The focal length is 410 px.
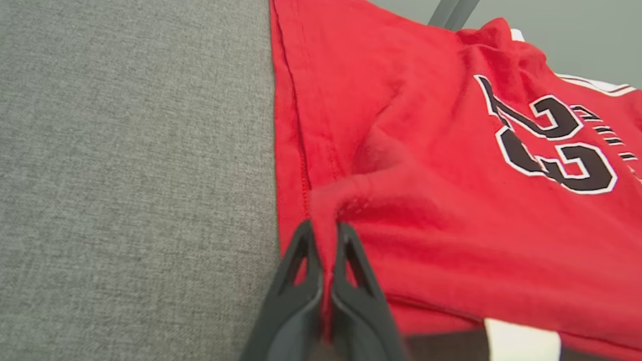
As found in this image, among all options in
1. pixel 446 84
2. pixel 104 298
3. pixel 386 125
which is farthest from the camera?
pixel 446 84

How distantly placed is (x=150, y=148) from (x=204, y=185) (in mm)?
27

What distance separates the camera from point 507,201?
0.200 metres

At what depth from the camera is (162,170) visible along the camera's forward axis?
0.515 feet

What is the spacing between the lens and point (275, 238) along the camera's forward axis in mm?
154

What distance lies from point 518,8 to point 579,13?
11.3cm

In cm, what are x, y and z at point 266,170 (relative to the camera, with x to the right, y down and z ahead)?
(-2.3, -0.4, 17.5)

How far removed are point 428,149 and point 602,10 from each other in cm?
72.0

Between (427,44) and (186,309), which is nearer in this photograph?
(186,309)

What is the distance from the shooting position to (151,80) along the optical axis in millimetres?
188

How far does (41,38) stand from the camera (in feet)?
0.607

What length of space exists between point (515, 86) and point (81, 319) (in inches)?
11.76

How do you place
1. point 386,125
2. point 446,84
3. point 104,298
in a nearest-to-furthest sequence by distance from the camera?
point 104,298
point 386,125
point 446,84

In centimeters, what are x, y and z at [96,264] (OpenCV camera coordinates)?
(-7.1, 2.6, 12.6)

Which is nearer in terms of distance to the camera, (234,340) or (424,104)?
(234,340)

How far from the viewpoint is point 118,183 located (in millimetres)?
147

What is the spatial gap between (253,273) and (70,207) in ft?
0.215

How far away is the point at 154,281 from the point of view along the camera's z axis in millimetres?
128

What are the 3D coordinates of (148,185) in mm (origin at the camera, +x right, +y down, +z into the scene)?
(-64, 2, 150)

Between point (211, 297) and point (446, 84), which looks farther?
point (446, 84)

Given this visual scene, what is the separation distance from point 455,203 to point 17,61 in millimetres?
193

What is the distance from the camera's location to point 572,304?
0.144 m

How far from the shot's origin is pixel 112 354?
4.37 inches
